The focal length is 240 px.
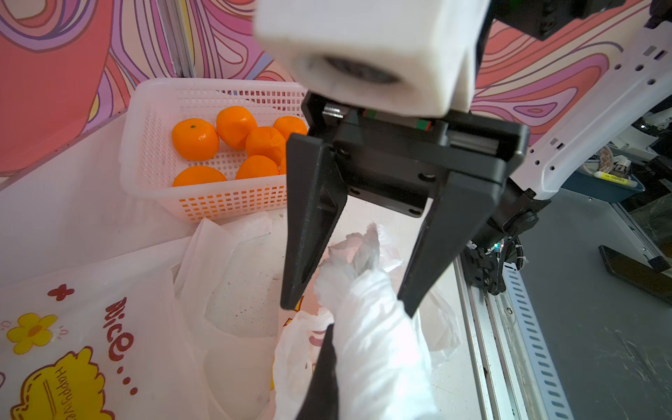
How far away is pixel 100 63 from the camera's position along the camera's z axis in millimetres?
462

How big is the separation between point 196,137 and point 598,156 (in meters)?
0.99

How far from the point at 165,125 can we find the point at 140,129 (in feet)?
0.31

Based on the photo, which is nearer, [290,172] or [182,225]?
[290,172]

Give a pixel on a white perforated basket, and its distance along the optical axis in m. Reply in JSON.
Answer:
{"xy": [153, 145], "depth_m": 0.349}

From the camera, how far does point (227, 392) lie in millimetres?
249

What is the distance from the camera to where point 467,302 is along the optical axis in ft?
1.25

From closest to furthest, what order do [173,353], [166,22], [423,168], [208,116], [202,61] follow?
[423,168], [173,353], [208,116], [166,22], [202,61]

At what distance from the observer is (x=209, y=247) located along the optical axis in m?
0.32

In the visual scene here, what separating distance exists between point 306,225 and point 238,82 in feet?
1.48

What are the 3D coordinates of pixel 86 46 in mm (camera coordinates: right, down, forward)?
(-463, -276, 433)

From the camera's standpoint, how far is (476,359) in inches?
12.96

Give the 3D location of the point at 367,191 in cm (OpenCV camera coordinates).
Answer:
(1.8, -0.8, 13.8)

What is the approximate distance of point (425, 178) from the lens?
0.11 meters

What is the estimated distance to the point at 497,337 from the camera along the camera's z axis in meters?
0.36

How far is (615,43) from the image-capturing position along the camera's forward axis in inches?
18.77

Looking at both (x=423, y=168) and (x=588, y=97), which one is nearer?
(x=423, y=168)

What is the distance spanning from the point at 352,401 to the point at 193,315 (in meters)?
0.30
